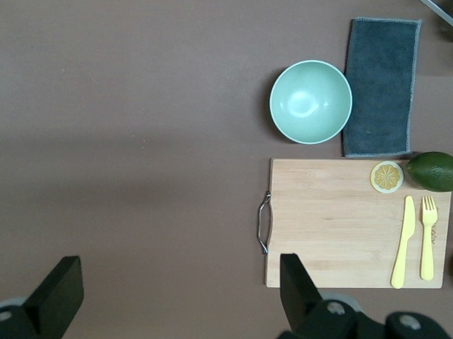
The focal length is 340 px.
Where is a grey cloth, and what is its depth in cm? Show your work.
Position in the image: (380, 68)
Edge pixels: (374, 156), (385, 19)
Apparent size = √((385 − 374)² + (156 − 19)²) = 137 px
Real size ≈ 23.7 cm
Depth = focal length × real size / apparent size = 340 × 23.7 / 137 = 58.8 cm
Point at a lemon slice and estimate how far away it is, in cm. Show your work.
Position in the image: (386, 175)
Edge pixels: (370, 177), (403, 177)
Apparent size = 403 − 370 = 33 px
Real size ≈ 5.9 cm
Depth = focal length × real size / apparent size = 340 × 5.9 / 33 = 60.8 cm
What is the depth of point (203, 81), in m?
0.575
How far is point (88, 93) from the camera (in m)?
0.570
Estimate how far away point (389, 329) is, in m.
0.095
